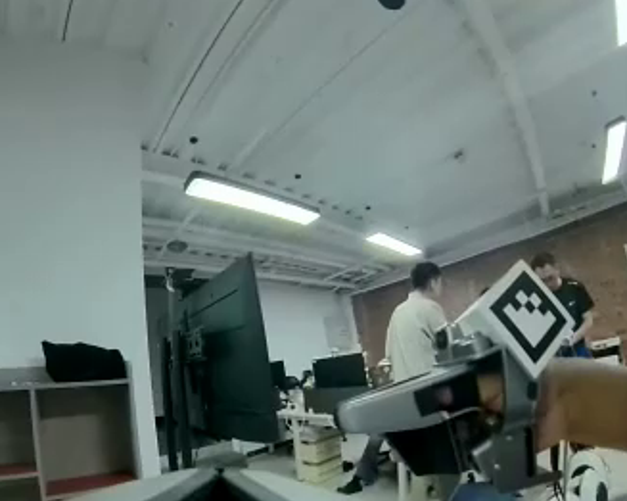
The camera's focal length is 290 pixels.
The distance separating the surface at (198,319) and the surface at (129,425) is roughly 0.69 m.
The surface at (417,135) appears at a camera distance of 2.55 m.
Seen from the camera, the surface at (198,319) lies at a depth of 1.23 m.
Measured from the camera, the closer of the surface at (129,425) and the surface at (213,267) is the surface at (129,425).
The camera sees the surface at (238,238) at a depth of 3.17 m.
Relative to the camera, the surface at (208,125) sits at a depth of 1.92 m.
